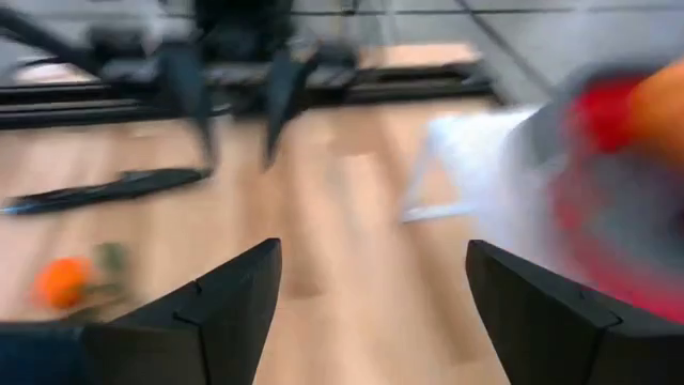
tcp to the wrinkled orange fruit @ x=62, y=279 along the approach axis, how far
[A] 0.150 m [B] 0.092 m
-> A
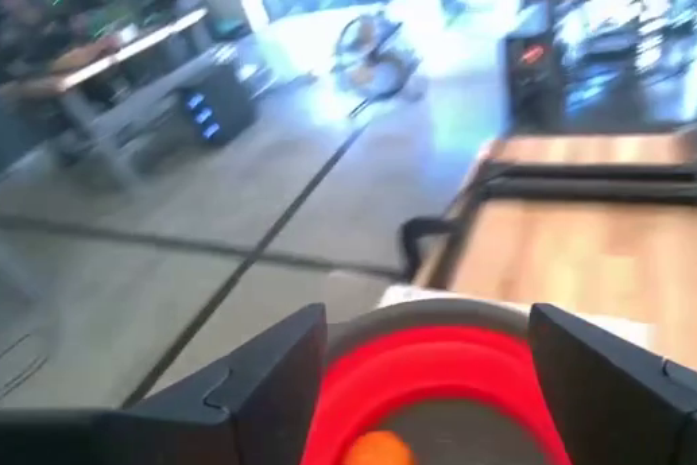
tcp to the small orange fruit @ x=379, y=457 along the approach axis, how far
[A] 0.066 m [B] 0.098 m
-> B
